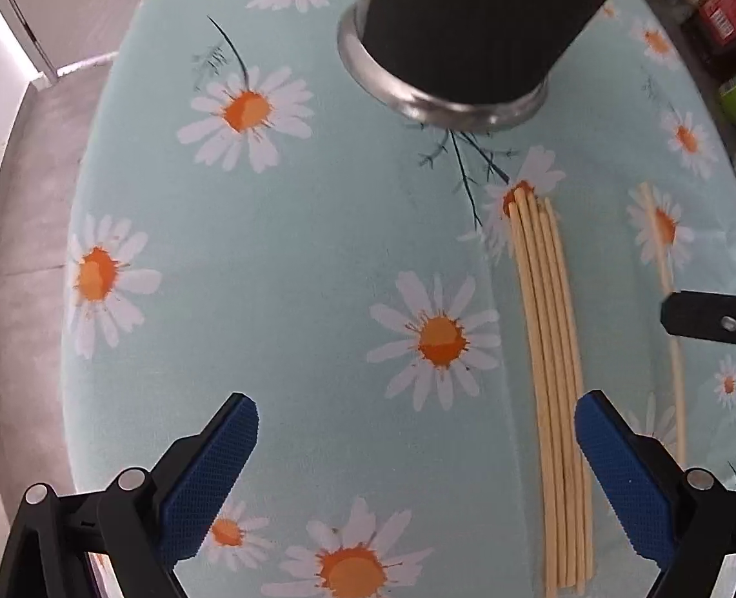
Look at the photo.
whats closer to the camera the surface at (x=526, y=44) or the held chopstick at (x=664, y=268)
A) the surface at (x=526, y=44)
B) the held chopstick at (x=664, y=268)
A)
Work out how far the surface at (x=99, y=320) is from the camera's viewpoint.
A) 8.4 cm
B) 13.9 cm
B)
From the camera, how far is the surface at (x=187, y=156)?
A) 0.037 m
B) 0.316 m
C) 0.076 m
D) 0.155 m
D)
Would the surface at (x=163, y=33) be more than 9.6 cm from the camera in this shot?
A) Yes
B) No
A)
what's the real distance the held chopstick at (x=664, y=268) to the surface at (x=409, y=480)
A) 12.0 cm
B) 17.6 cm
B)
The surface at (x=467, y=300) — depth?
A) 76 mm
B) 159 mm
B)
